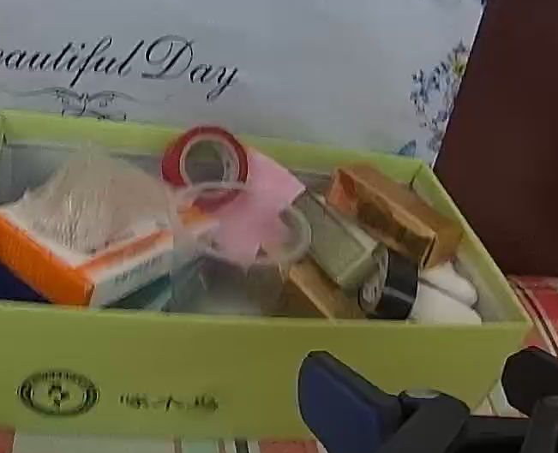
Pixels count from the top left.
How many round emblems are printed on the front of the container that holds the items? One
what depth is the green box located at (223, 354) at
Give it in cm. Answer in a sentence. The green box located at (223, 354) appears at a camera distance of 27 cm.
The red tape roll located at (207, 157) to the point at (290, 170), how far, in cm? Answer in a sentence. The estimated distance from the point at (290, 170) to the red tape roll located at (207, 157) is 6 cm.
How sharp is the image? Soft and somewhat blurry
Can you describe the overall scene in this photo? An open lime-green box holds a jumble of small items, including an orange-and-white carton, a red roll of tape, something pink and small brown boxes. It sits on a checked cloth in front of a white printed surface with cursive lettering and flowers. Dark gripper parts show at the lower right.
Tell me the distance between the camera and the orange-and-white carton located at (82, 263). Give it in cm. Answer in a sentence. Relative to the camera, the orange-and-white carton located at (82, 263) sits at a depth of 26 cm.
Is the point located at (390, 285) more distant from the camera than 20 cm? Yes.
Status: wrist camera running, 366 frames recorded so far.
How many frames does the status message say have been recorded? The status message says 366 frames have been recorded.
